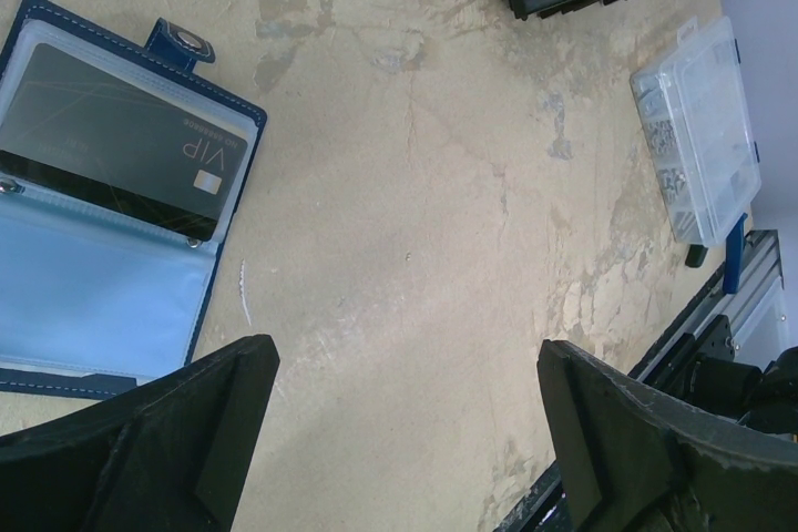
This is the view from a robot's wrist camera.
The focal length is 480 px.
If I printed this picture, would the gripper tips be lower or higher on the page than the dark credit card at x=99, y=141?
lower
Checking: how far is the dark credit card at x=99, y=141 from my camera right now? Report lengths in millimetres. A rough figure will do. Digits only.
199
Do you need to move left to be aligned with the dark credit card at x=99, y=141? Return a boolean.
true
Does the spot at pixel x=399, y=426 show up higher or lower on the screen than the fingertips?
lower
